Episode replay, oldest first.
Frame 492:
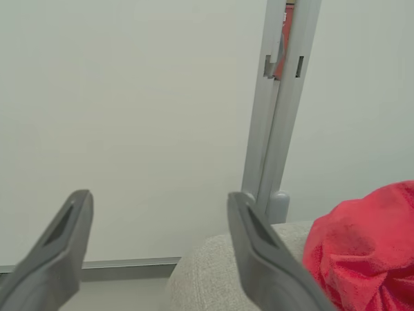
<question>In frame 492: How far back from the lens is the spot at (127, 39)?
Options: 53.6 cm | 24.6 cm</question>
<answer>53.6 cm</answer>
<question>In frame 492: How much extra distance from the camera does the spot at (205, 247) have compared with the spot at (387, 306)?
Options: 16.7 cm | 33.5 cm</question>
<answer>16.7 cm</answer>
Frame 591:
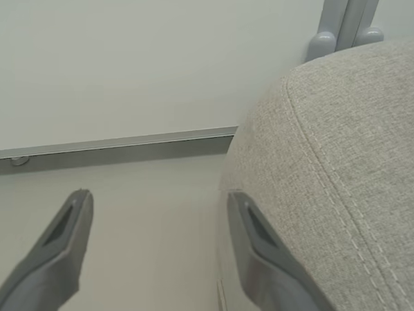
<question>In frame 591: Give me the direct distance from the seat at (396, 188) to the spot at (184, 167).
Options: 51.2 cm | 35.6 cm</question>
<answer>51.2 cm</answer>
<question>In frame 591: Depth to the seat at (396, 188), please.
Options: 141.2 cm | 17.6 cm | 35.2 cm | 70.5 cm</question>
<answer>17.6 cm</answer>
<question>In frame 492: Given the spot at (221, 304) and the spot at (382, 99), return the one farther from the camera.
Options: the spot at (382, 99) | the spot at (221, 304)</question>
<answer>the spot at (382, 99)</answer>
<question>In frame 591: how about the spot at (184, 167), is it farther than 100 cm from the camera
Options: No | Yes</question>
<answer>No</answer>
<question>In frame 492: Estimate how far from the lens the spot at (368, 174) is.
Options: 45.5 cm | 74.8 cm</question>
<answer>74.8 cm</answer>
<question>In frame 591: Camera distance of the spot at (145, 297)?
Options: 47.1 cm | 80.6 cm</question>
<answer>47.1 cm</answer>
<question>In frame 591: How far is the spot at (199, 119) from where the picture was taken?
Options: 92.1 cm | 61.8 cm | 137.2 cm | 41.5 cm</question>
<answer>61.8 cm</answer>
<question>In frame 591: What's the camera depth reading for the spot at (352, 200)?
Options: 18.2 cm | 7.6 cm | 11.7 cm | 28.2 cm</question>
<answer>18.2 cm</answer>
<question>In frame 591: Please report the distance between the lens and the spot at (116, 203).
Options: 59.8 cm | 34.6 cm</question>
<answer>59.8 cm</answer>
